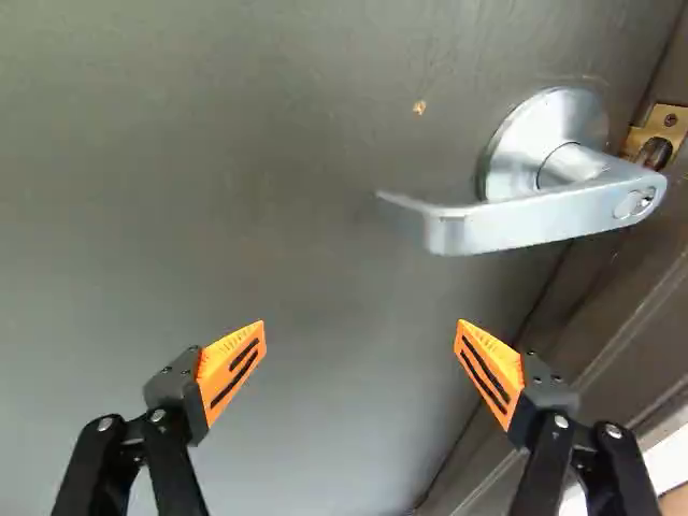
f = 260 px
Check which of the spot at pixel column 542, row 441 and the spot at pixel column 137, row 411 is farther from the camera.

The spot at pixel column 137, row 411

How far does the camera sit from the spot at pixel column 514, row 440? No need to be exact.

~12 centimetres

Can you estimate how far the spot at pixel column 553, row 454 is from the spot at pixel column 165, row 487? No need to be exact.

~13 centimetres

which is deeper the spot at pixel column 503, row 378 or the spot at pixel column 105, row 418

The spot at pixel column 503, row 378

